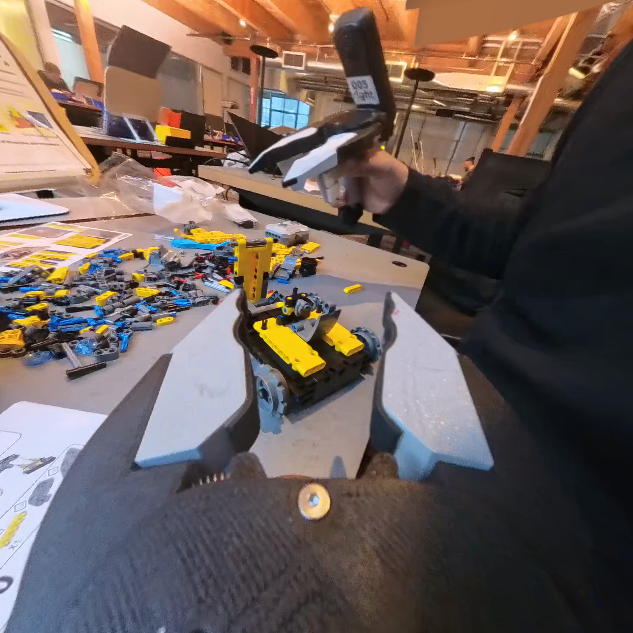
| larger camera distance the grey bench located at [342, 441] or the upright yellow block assembly located at [253, 267] | The upright yellow block assembly |
| larger camera distance the half-built yellow-and-black tracked vehicle located at [308, 352] or the surface at [485, 175] | The surface at [485, 175] |
| larger camera distance the surface at [330, 388] or the surface at [195, 261] | The surface at [195, 261] |
| larger camera distance the surface at [15, 326] or the surface at [162, 138] | The surface at [162, 138] |
